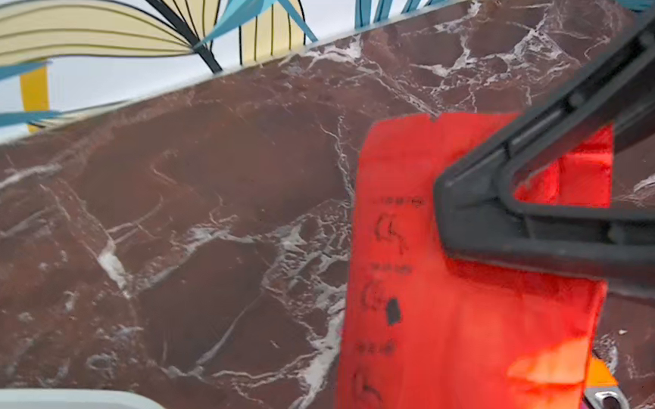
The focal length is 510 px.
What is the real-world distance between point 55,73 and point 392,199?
1.577 ft

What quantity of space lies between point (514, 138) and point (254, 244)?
1.070 feet

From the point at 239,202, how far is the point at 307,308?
110mm

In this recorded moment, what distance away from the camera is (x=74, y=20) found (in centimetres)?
49.4

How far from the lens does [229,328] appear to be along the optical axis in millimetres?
360

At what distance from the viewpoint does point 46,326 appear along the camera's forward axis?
0.374 metres

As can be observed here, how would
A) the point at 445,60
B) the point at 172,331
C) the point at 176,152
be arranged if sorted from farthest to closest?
the point at 445,60 → the point at 176,152 → the point at 172,331

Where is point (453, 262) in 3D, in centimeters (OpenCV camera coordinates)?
(2.4, 1.0, 9.3)

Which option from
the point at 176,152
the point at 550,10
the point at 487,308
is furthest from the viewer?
the point at 550,10

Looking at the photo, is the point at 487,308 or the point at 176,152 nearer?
the point at 487,308

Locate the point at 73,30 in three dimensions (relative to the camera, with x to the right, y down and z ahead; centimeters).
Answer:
(-20.1, -13.4, 50.0)

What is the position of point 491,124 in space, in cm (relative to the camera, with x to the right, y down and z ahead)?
(3.4, -1.6, 10.2)

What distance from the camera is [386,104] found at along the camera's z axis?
1.651 ft

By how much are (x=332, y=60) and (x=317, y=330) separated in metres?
0.298

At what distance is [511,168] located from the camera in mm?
88

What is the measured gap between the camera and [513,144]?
9.2 centimetres

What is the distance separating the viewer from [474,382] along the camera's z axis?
8.1cm

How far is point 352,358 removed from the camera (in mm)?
96

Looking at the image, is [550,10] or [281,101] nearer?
[281,101]

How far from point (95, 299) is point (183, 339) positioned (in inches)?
2.72

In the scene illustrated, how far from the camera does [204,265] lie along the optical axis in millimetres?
395

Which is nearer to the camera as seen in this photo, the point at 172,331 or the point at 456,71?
the point at 172,331

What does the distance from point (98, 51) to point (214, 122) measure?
0.114 meters
